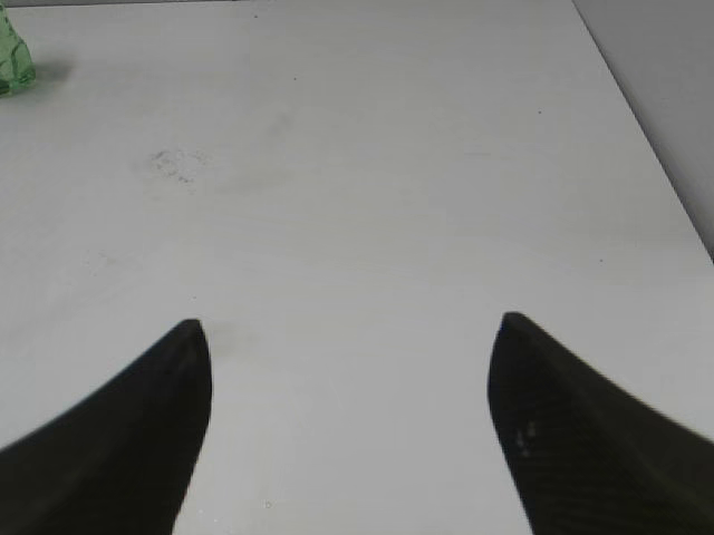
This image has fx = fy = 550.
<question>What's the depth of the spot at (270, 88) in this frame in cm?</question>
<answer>53.5 cm.</answer>
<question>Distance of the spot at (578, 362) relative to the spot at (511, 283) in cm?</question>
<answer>30.7 cm.</answer>
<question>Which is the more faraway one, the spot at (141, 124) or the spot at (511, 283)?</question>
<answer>The spot at (141, 124).</answer>
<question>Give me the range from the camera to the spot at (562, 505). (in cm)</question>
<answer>9.0 cm.</answer>
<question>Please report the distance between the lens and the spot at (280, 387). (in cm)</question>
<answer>35.0 cm.</answer>
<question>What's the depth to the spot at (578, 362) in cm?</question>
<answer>9.9 cm.</answer>
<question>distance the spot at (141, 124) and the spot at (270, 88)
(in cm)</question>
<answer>12.5 cm.</answer>
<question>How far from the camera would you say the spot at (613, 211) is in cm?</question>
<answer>43.8 cm.</answer>
